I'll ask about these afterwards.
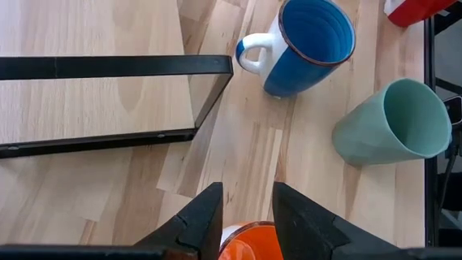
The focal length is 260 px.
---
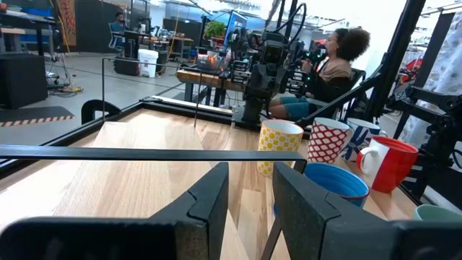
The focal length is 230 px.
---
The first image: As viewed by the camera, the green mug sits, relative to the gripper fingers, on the right.
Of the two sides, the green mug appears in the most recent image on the right.
